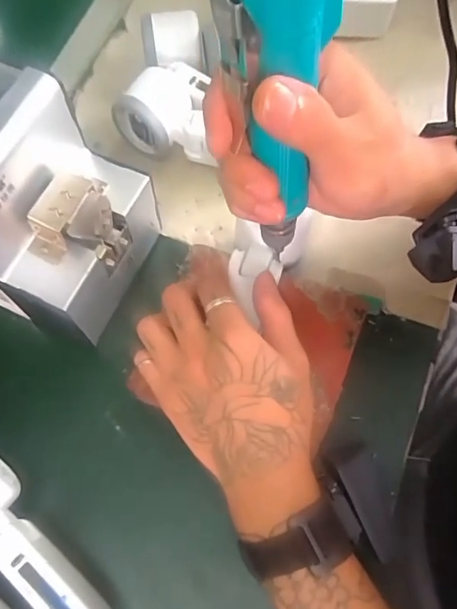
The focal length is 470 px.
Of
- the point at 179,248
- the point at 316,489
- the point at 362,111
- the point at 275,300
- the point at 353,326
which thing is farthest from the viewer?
the point at 179,248

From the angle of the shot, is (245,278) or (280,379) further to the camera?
(245,278)

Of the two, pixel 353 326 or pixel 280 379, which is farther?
pixel 353 326

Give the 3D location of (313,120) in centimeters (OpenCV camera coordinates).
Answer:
(3.6, -7.7, 21.2)

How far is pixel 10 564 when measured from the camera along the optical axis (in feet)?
0.922

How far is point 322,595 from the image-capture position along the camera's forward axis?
24.6 cm

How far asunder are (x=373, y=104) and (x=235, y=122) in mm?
70

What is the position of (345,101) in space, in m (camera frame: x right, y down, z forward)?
(0.056, -0.096, 0.241)

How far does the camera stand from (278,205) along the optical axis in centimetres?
25.8

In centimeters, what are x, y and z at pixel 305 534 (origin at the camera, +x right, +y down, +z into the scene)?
(4.3, 13.2, 25.4)

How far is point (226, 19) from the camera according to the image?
0.187 meters

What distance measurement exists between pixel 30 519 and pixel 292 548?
0.203 metres

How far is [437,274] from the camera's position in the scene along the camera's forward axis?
11.79 inches

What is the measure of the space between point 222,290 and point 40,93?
0.556 feet

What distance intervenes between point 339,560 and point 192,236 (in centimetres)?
28.5

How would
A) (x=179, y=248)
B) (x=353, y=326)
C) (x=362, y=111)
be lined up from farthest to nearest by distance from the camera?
(x=179, y=248) → (x=353, y=326) → (x=362, y=111)

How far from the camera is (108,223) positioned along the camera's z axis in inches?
13.43

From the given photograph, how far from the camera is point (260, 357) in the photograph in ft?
0.933

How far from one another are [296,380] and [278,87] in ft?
0.528

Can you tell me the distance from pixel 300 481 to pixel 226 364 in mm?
82

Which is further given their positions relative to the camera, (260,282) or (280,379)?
(260,282)

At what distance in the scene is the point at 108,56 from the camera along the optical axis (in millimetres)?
515

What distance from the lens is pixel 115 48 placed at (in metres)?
0.519
